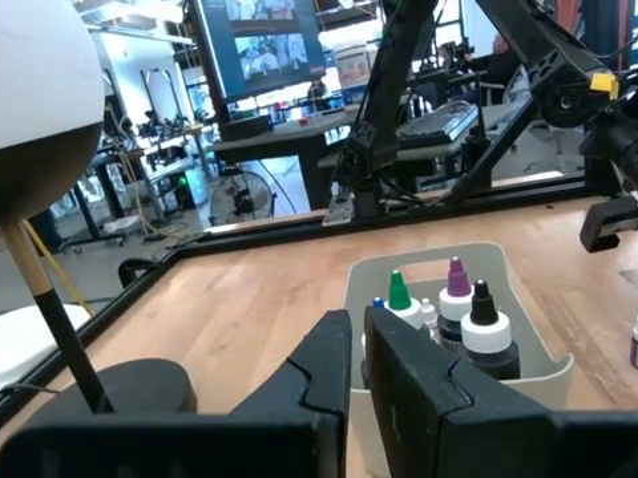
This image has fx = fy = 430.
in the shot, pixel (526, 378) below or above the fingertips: below
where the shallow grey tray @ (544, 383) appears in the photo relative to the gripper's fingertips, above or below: below
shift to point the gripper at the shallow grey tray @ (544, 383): 11.0 cm right, 9.0 cm down
